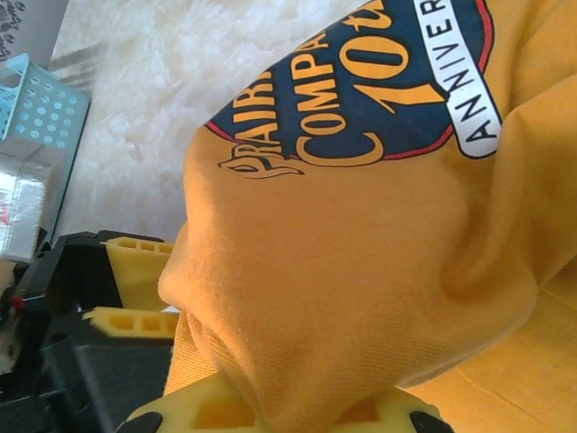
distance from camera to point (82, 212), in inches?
Roughly 17.8 inches
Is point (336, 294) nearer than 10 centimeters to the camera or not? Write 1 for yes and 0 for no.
1
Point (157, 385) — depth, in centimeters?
Roughly 15.0 centimeters
